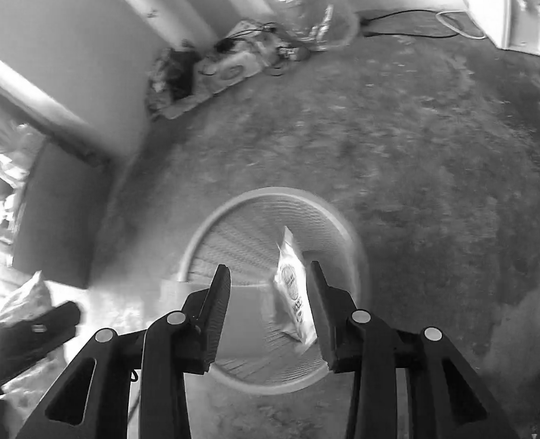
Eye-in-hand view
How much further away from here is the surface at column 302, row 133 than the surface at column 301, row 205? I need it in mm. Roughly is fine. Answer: 300
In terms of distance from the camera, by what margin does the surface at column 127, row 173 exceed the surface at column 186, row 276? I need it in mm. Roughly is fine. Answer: 659
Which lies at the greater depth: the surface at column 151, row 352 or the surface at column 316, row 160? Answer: surface at column 316, row 160
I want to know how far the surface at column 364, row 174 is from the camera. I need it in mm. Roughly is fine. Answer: 492
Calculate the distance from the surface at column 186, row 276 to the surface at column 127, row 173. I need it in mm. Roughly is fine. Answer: 897
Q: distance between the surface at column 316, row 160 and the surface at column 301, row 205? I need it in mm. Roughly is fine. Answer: 289
